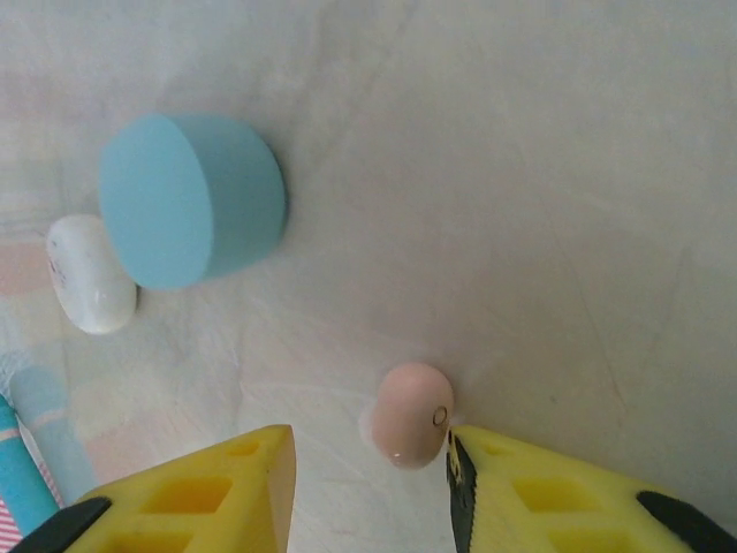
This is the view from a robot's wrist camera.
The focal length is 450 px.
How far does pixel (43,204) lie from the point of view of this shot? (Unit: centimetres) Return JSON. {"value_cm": 23.7}
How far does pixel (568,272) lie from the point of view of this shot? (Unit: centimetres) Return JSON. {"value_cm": 7.4}
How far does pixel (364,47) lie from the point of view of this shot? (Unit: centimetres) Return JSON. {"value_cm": 8.7}
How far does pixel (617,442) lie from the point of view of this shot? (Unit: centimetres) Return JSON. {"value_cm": 7.6}
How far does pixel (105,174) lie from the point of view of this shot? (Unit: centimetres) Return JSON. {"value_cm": 12.0}
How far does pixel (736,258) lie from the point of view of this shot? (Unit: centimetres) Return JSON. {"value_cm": 5.9}
